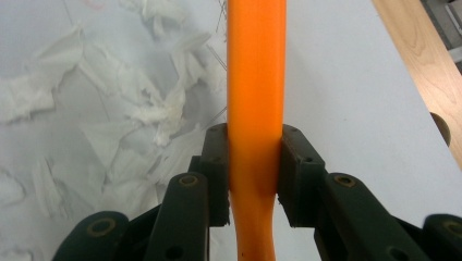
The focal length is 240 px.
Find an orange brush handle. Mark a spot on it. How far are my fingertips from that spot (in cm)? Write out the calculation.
Where the fingertips would meet: at (249, 144), depth ~ 11.2 cm
Orange brush handle: at (256, 92), depth ~ 8.8 cm
Forward = object depth - fingertip depth = 8.8 - 11.2 = -2.4 cm
Right of the fingertips ~ 0.1 cm
Down from the fingertips ~ -2.0 cm
Total distance = sqrt(forward**2 + right**2 + down**2) = sqrt((-2.4)**2 + 0.1**2 + (-2.0)**2) = 3.1 cm
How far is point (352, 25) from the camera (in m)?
0.251
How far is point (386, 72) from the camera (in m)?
0.249
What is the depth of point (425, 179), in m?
0.235
